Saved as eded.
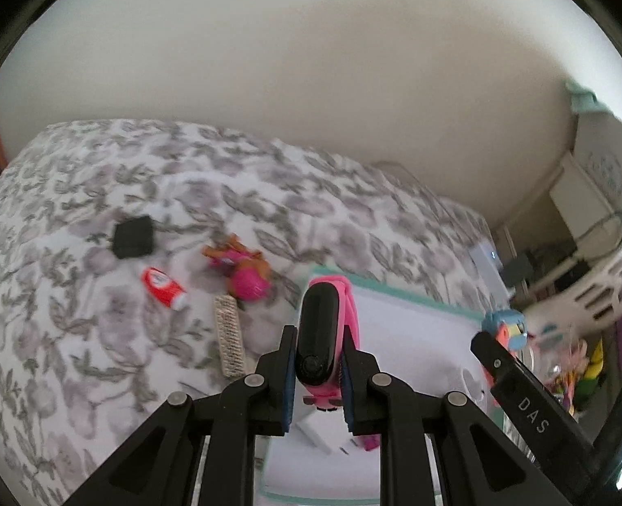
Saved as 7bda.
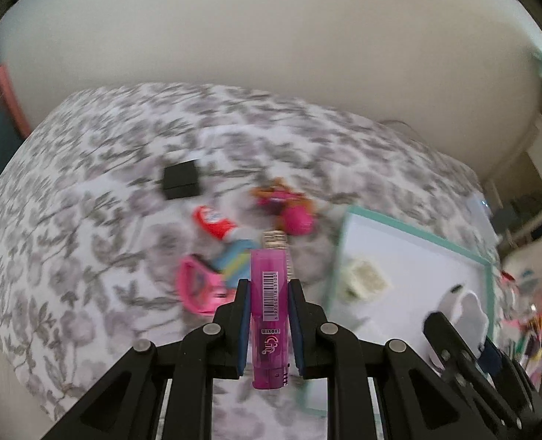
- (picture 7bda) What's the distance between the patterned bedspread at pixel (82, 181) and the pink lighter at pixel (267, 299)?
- 37.9 cm
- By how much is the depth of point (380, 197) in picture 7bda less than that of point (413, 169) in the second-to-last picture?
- 15.7 cm
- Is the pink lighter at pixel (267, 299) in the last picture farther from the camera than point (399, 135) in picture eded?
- No
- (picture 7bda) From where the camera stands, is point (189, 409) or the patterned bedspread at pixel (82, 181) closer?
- Point (189, 409)
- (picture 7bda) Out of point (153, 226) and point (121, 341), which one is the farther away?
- Point (153, 226)
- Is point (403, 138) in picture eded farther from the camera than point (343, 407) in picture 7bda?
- Yes
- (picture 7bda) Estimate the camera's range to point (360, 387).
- 4.7 cm
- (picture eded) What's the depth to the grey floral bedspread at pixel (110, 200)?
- 27.8 cm
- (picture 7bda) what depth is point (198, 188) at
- 27.3 cm
